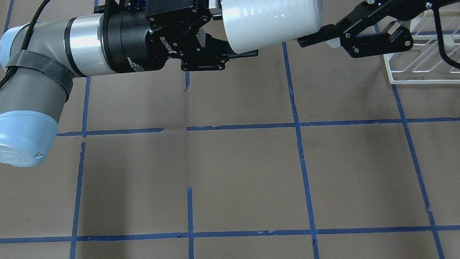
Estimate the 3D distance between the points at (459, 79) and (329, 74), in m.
0.293
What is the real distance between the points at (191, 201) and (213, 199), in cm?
4.6
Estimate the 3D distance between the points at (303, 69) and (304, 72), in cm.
1.0
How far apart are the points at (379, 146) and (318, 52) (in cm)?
27.0
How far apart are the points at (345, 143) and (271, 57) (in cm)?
27.0
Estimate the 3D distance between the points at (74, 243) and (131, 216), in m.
0.128
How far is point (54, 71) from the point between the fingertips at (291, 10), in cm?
27.8
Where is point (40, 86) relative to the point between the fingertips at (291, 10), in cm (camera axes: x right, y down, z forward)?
-27.0, 6.5, 7.1
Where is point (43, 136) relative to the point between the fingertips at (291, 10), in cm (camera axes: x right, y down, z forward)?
-26.3, 12.3, 6.2
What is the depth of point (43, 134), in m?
0.437
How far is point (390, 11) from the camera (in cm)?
35.5
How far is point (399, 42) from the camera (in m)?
0.376
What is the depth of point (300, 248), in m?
0.766
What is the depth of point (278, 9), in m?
0.356
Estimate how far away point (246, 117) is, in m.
0.890
